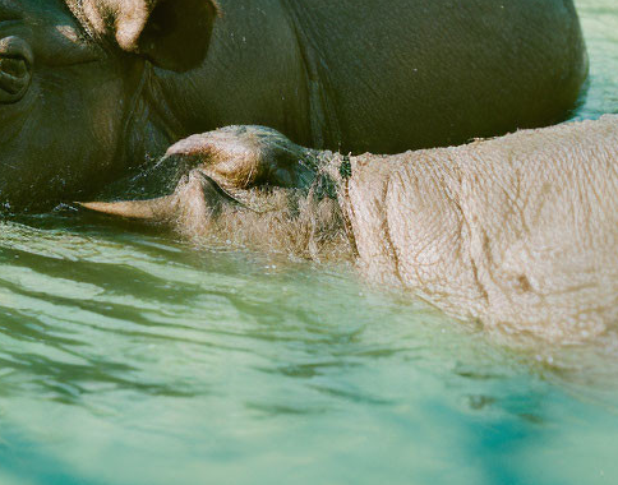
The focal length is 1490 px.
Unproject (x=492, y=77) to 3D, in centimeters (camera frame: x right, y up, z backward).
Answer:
(72, 65, -581)

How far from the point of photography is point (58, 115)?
4.71 m

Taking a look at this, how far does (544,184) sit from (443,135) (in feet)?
4.78

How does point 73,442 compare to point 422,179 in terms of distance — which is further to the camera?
point 422,179

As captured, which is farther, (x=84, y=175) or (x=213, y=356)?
(x=84, y=175)

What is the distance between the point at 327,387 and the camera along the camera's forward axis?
12.6 feet

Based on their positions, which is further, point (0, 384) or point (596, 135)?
point (596, 135)

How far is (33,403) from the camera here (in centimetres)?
369

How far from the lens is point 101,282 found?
4.47m

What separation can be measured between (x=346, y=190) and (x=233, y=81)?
712mm

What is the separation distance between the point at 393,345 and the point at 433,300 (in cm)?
24

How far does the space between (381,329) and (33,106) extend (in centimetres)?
137

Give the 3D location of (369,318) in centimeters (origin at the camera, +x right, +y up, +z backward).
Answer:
(17, -21, -419)

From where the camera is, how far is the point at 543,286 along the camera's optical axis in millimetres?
4071

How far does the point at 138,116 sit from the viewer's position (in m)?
4.91

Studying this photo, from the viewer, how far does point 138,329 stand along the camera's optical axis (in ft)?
13.6

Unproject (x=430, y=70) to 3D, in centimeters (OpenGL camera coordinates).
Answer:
(46, 65, -564)

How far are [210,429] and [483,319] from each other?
913mm

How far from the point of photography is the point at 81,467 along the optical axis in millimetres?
3398

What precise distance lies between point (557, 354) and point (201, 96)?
167cm

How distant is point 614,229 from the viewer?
411 cm
